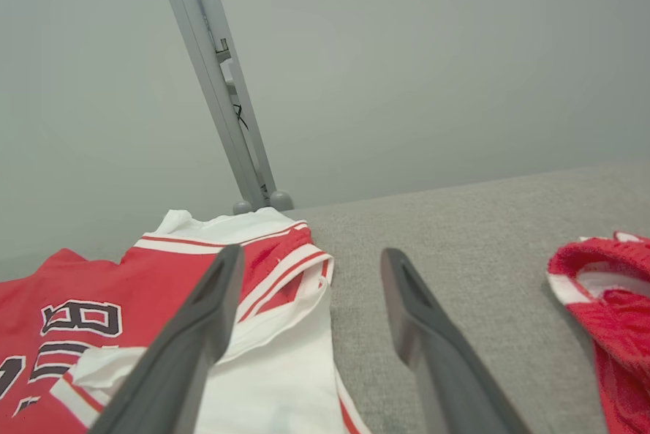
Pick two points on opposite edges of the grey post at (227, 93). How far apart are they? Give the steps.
Real size ≈ 6.7 cm
Endpoints: (206, 101), (245, 87)
Size in the image = √((245 - 206)² + (101 - 87)²) = 41 px
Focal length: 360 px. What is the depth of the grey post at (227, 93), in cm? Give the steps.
Depth = focal length × real size / size in the image = 360 × 6.7 / 41 = 58.8 cm
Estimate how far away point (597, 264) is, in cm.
18.2
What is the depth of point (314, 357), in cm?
18.5
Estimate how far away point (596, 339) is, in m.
0.154
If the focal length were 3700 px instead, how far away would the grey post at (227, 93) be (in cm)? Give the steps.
Depth = focal length × real size / size in the image = 3700 × 6.7 / 41 = 604.6 cm
